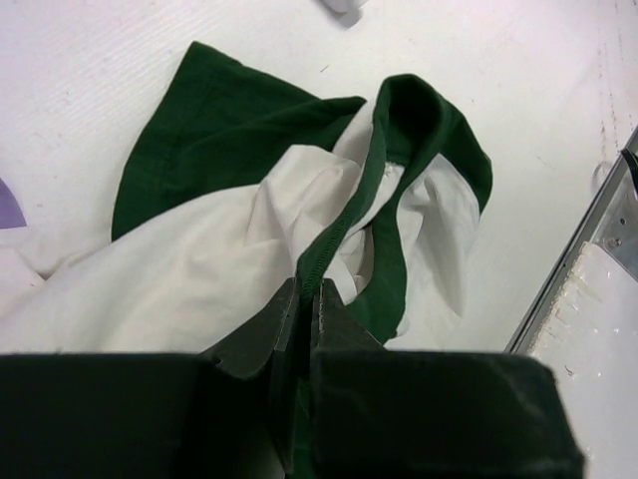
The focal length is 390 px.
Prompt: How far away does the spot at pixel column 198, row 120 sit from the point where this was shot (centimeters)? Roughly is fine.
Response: 28

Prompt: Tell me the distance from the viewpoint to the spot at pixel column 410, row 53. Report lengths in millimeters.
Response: 354

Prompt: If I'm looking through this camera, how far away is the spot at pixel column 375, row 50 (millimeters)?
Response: 344

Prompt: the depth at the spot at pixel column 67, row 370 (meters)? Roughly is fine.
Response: 0.03

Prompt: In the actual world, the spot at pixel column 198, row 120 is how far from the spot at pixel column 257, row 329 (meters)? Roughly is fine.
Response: 0.23

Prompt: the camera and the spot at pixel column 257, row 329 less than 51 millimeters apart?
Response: no

